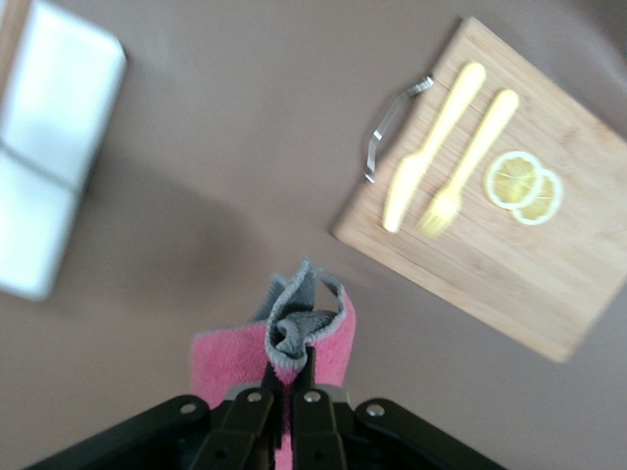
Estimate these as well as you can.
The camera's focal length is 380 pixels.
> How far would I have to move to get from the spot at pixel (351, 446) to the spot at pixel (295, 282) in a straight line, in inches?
about 3.2 inches
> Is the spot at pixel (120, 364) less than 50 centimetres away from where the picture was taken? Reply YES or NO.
YES
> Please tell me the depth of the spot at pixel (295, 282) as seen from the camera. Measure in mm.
about 176 millimetres
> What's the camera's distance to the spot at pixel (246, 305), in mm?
about 391 millimetres
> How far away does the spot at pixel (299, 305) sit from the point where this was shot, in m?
about 0.172 metres
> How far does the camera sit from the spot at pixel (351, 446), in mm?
about 109 millimetres
